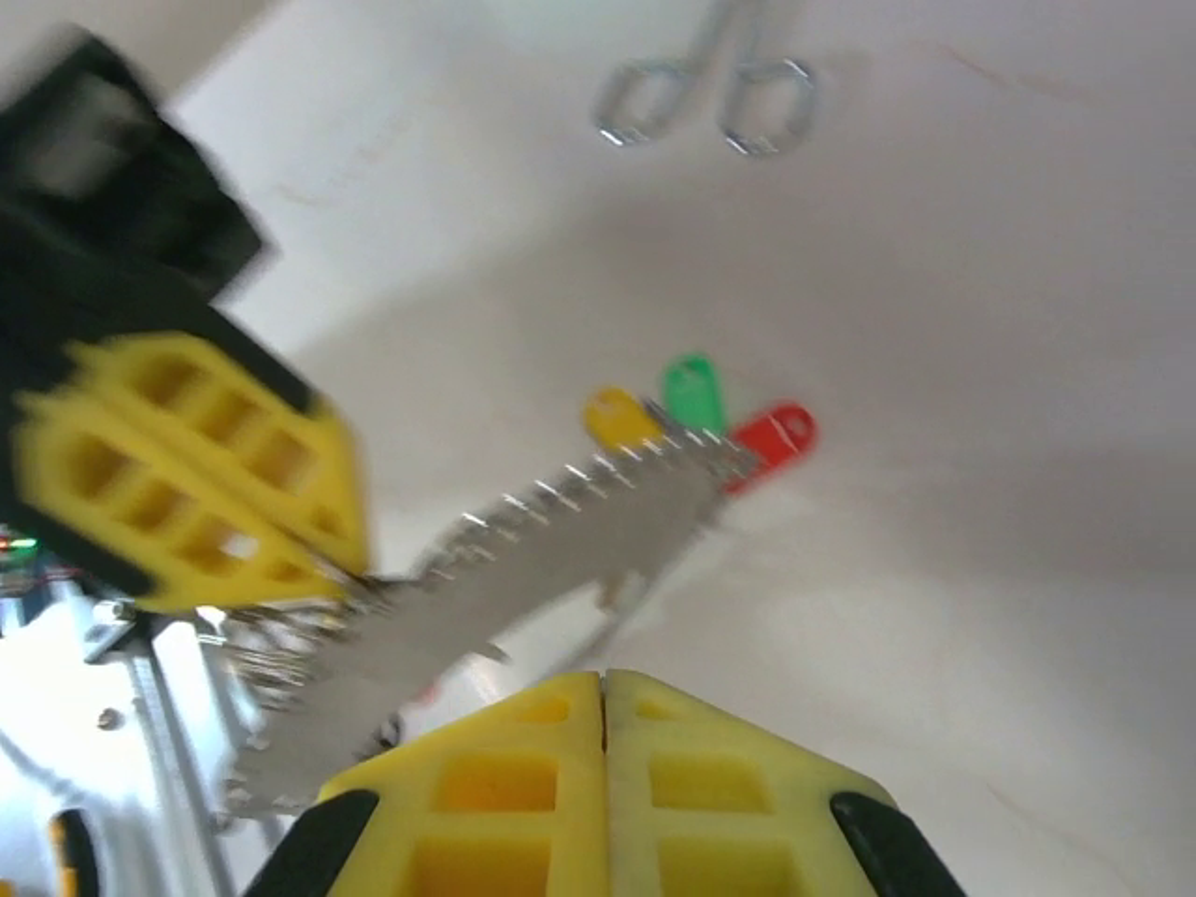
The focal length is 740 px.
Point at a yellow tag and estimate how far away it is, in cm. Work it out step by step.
Pixel: (615, 415)
Opposite edges: (596, 444), (643, 401)
Size in pixels = √((643 − 596)² + (444 − 401)²) = 64 px
True size ≈ 2.6 cm
Depth = focal length × true size / size in pixels = 740 × 2.6 / 64 = 30.1 cm
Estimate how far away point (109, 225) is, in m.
0.15
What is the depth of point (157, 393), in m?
0.13
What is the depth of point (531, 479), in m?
0.31
